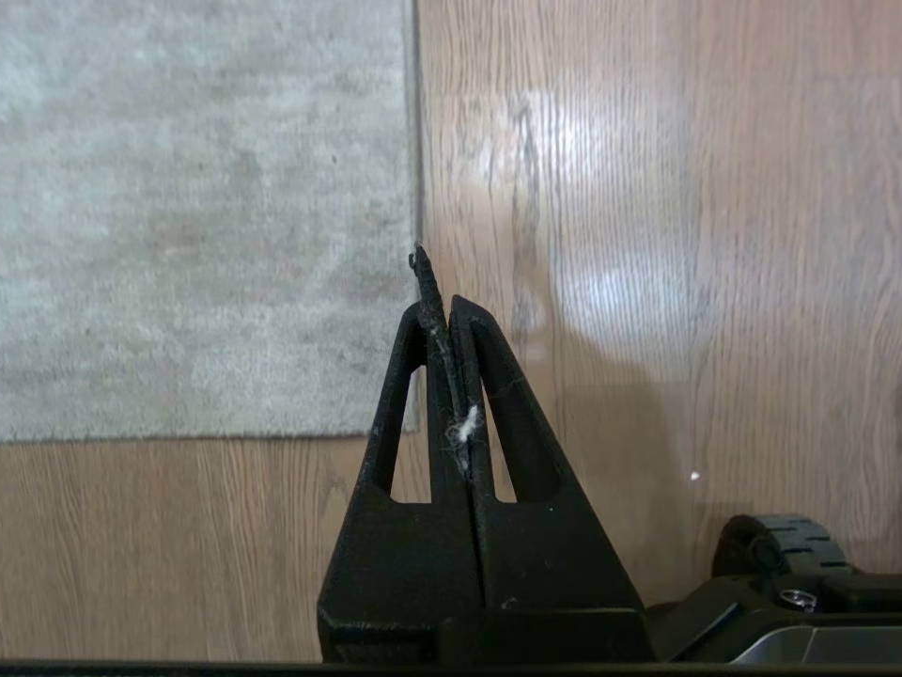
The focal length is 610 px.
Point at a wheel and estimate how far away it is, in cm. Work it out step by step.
Position in the image: (771, 543)
Edges: (718, 545), (836, 544)
Span in the image = sqrt((836 - 718)^2 + (545 - 544)^2) = 118 px
True span: about 10.7 cm
Depth = focal length * true span / span in the image = 610 * 10.7 / 118 = 55.3 cm
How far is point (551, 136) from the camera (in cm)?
61.2
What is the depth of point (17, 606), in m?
0.66
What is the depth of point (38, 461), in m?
0.65
